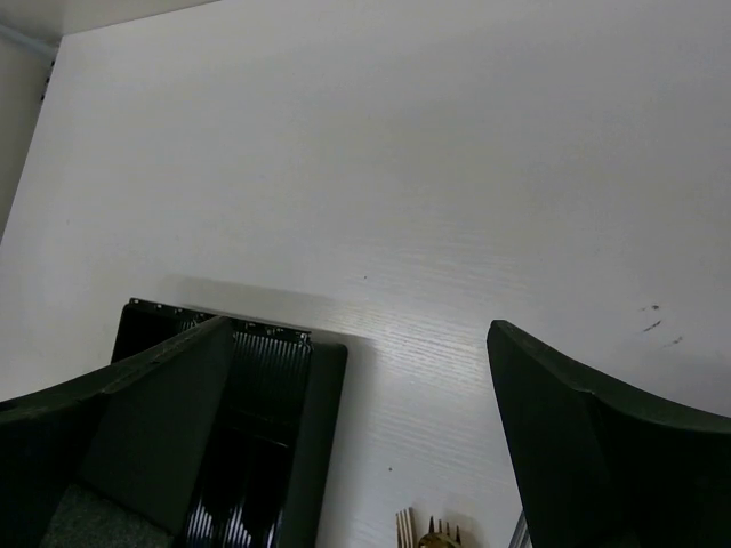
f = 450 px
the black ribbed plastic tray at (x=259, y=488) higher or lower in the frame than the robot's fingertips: Lower
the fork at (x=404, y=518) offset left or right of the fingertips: Right: 2.6 centimeters
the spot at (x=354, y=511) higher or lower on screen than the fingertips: Lower
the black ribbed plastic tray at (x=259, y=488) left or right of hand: Left
